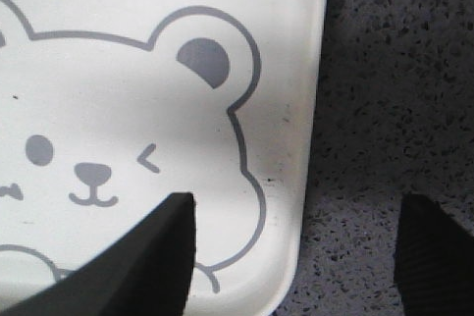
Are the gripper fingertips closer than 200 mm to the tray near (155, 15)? Yes.
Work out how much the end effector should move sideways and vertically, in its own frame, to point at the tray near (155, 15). Left 45 mm / up 44 mm.
